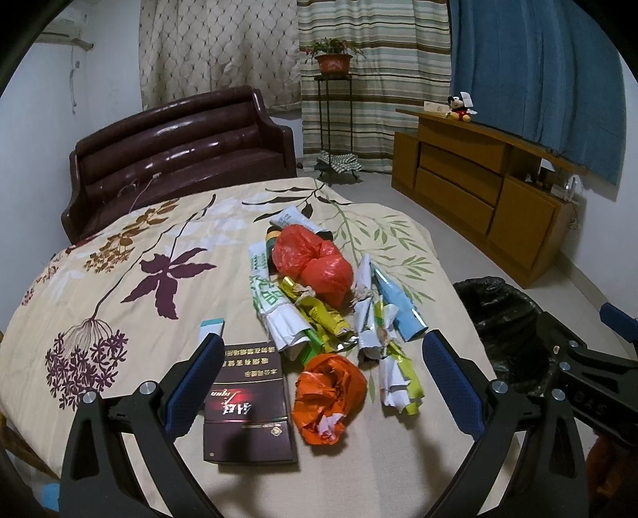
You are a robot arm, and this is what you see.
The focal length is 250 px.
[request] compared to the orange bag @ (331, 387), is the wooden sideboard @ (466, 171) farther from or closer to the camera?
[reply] Farther
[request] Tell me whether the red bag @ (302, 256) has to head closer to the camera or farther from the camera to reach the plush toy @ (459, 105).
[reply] Farther
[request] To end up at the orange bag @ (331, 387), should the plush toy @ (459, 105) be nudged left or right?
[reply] Left
